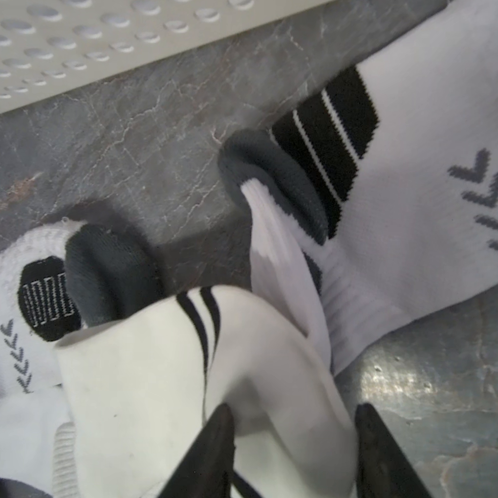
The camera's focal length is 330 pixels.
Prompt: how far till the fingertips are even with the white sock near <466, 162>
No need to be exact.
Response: 0.05 metres.

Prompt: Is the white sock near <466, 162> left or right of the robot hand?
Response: Right.

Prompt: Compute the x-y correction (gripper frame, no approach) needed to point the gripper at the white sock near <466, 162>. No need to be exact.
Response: Right by 0.06 metres; up by 0.06 metres.

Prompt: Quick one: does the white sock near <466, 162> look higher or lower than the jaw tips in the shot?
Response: Higher.

